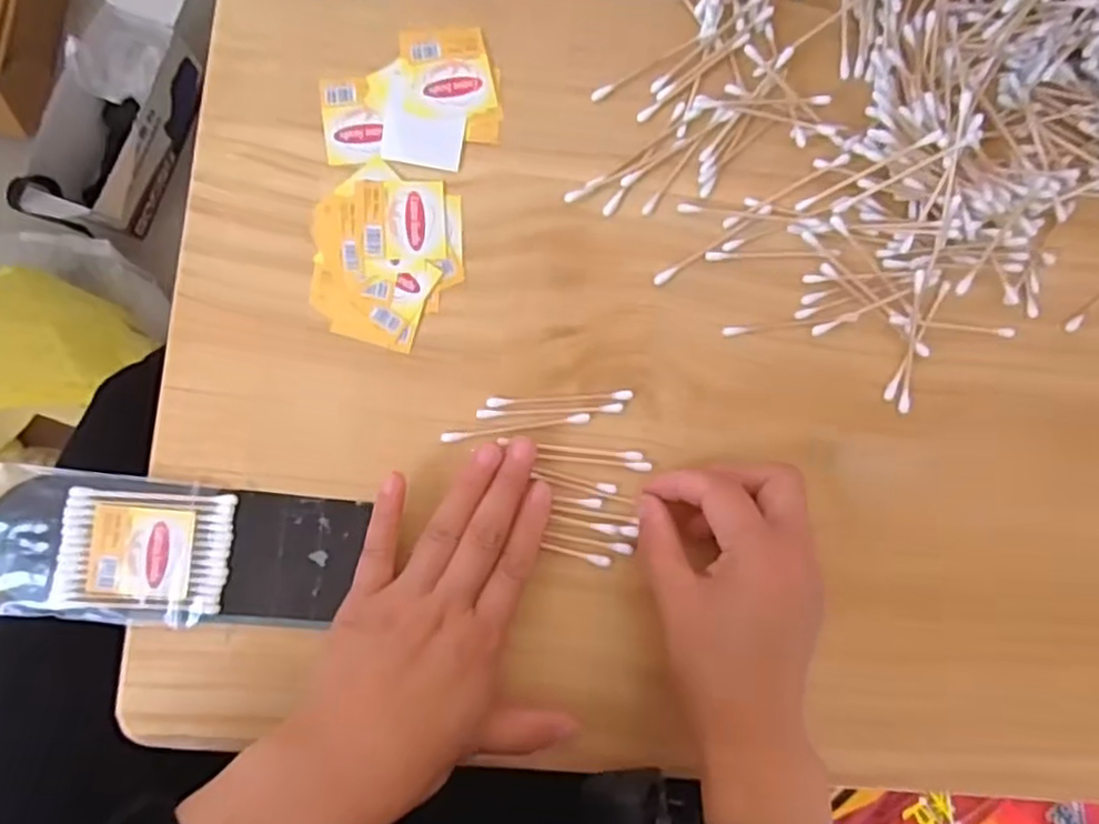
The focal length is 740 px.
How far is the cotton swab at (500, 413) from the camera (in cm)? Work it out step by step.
Opposite edges: (476, 413), (624, 408)
Physical size ≈ 7.2 cm
Size in pixels = sqrt((624 - 476)^2 + (413 - 408)^2) = 148 px
Depth = focal length * physical size / size in pixels = 740 * 7.2 / 148 = 36.0 cm
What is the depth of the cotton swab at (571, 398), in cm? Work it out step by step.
Opposite edges: (485, 402), (634, 395)
Physical size ≈ 7.3 cm
Size in pixels = sqrt((634 - 485)^2 + (402 - 395)^2) = 149 px
Depth = focal length * physical size / size in pixels = 740 * 7.3 / 149 = 36.3 cm
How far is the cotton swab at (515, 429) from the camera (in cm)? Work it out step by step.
Opposite edges: (439, 438), (591, 417)
Physical size ≈ 7.4 cm
Size in pixels = sqrt((591 - 439)^2 + (438 - 417)^2) = 153 px
Depth = focal length * physical size / size in pixels = 740 * 7.4 / 153 = 35.8 cm
